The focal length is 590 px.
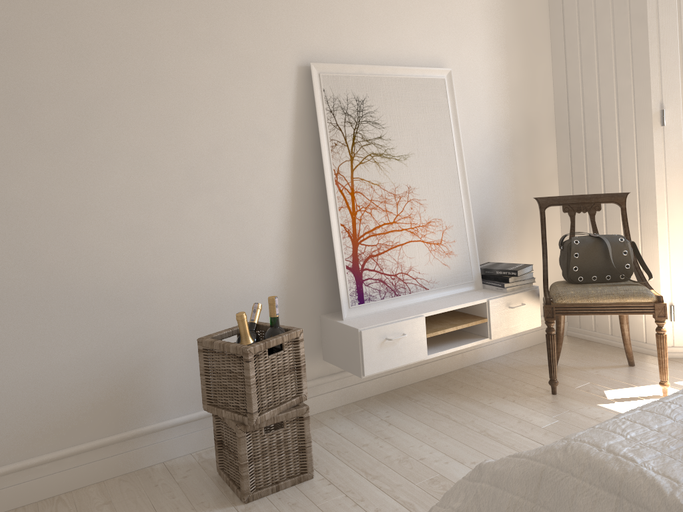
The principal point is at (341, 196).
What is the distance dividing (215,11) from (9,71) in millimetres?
825

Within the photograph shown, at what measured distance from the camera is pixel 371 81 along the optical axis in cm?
285

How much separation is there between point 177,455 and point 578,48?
2.98m

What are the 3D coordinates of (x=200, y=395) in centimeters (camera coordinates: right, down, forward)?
(-58, 82, 244)

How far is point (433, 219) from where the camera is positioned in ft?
9.66

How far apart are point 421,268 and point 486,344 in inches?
29.4

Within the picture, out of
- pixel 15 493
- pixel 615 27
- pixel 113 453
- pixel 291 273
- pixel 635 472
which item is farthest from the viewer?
pixel 615 27

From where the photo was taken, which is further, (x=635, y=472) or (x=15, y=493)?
(x=15, y=493)

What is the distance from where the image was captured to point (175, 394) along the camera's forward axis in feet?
7.82

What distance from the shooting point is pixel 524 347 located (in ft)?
11.2

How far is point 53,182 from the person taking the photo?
2.15 meters

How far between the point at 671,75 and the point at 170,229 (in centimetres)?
260

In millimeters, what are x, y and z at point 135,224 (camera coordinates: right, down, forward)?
(-804, 108, 2300)

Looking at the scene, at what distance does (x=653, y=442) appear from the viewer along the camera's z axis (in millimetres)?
1196

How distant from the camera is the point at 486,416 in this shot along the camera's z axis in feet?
8.38

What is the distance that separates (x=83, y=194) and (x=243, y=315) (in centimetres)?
78

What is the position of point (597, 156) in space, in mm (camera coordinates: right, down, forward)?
(1466, -231, 3363)

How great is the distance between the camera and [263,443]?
204cm

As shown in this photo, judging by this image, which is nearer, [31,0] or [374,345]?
[31,0]

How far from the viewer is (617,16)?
3.19 metres

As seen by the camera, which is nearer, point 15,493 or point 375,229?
point 15,493

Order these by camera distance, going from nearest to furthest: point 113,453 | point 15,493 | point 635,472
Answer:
1. point 635,472
2. point 15,493
3. point 113,453

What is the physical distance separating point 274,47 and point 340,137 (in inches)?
19.6
